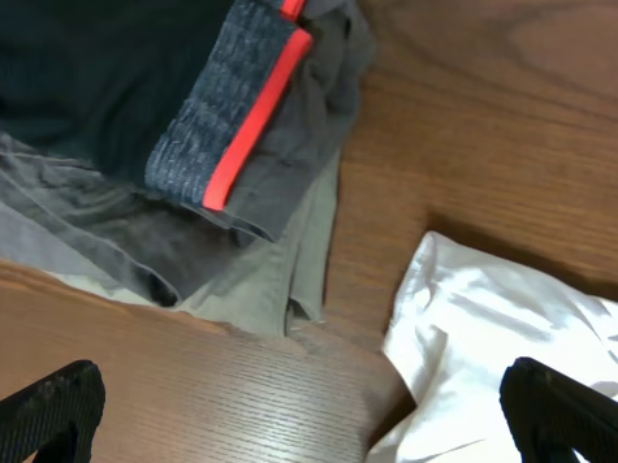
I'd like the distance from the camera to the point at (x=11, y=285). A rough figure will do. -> 13 inches.
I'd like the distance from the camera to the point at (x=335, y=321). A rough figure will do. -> 12 inches.
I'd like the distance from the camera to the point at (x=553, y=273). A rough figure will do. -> 12 inches.
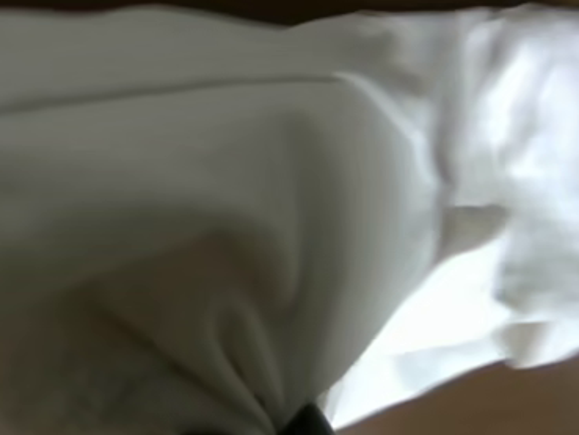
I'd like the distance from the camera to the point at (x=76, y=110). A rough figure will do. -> 7 inches.
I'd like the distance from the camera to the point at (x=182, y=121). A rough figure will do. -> 8 inches.
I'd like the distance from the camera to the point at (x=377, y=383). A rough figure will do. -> 10 inches.
